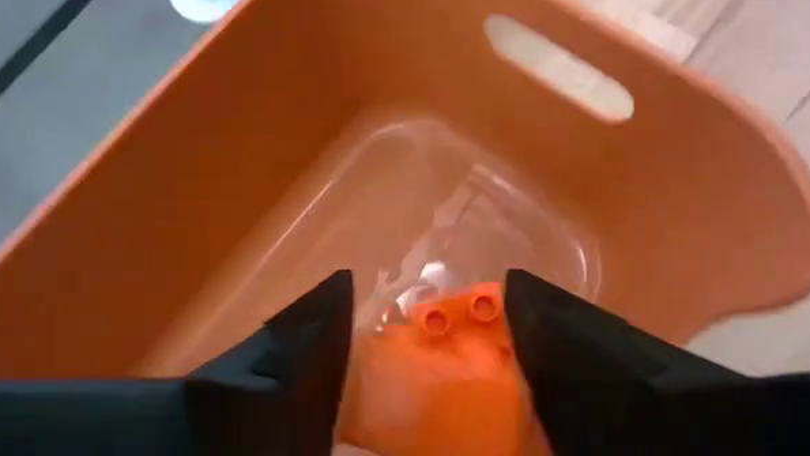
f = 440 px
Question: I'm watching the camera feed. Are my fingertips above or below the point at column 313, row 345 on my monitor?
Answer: above

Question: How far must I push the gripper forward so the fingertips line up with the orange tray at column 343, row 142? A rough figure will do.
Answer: 9 cm

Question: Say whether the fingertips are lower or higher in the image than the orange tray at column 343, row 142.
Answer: lower

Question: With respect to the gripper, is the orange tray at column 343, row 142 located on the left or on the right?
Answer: left

